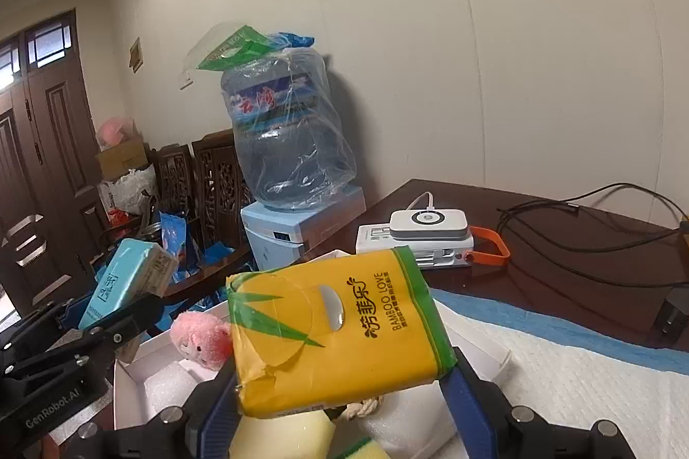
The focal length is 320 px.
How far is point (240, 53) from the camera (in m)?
0.538
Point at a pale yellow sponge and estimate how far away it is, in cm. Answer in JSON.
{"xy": [281, 450], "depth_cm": 15.3}
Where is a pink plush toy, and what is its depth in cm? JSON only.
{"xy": [201, 336], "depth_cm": 26.8}
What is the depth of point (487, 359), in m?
0.238
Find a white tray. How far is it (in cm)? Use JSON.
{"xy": [484, 357], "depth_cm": 24.0}
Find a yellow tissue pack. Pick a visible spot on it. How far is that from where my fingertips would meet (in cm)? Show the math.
Where the fingertips would meet: at (349, 354), depth ≈ 12.9 cm
Yellow tissue pack: at (335, 331), depth ≈ 10.2 cm
Ahead = object depth − fingertip depth = 10.2 − 12.9 = -2.7 cm
Right of the fingertips ≈ -0.5 cm
Down from the fingertips ≈ -1.5 cm
Total distance = √(ahead² + right² + down²) = √((-2.7)² + (-0.5)² + (-1.5)²) = 3.1 cm
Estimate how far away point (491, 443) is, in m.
0.064
